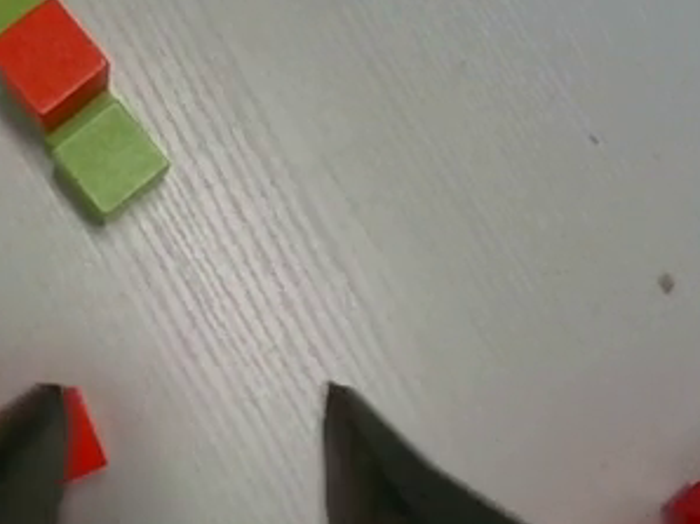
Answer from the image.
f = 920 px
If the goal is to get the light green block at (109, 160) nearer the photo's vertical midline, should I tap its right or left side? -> left
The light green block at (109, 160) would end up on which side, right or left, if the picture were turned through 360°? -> left
